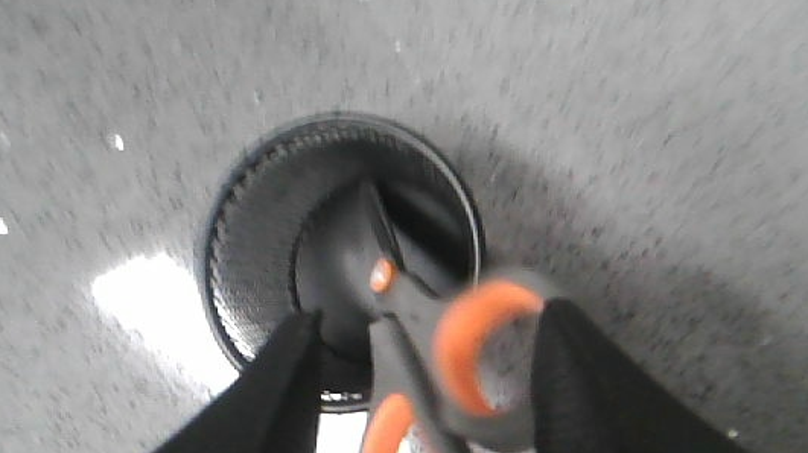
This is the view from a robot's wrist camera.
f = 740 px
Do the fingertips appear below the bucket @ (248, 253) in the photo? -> yes
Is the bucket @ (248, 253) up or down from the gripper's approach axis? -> down
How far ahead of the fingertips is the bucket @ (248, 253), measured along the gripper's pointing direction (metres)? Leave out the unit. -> 0.12
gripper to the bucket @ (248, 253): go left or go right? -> left
